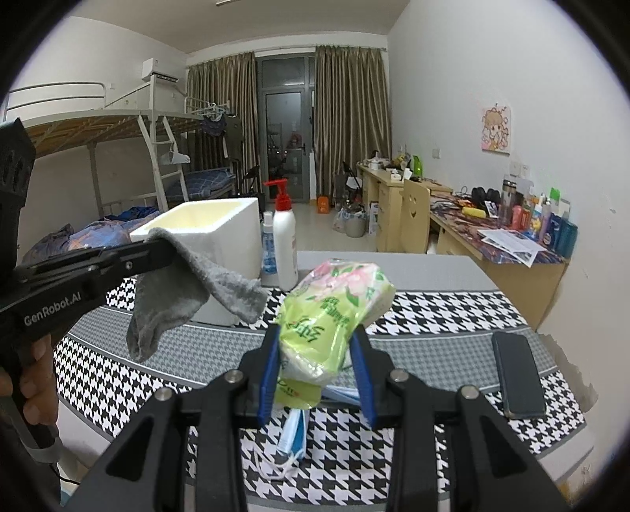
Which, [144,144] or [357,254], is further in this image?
[144,144]

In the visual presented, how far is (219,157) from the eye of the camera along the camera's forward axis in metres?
3.45

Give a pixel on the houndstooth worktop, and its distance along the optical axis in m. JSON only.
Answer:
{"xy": [432, 311], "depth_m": 0.387}

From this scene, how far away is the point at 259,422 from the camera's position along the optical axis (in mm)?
64

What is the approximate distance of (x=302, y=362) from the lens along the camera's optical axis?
3.80 inches

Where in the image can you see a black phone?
(516, 379)

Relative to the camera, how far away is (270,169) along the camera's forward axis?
3797 millimetres

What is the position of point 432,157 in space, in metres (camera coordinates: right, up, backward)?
(1.142, 1.085, -1.981)

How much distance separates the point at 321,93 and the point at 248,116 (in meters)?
1.20

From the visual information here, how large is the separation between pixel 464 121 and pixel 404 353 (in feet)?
6.11

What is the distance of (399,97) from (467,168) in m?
2.04

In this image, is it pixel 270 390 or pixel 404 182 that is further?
pixel 404 182

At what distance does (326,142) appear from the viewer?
3360 mm

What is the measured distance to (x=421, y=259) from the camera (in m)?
0.56

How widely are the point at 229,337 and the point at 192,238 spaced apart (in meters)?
0.16

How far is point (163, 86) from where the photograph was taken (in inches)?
91.48

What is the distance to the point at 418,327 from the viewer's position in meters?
0.35

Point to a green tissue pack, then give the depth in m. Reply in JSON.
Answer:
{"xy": [334, 314], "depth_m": 0.111}

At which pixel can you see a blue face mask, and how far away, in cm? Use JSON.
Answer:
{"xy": [294, 433], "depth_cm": 18.9}

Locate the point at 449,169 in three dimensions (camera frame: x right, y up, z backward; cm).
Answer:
(113.0, 83.7, -169.6)

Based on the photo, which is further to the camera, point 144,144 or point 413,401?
point 144,144
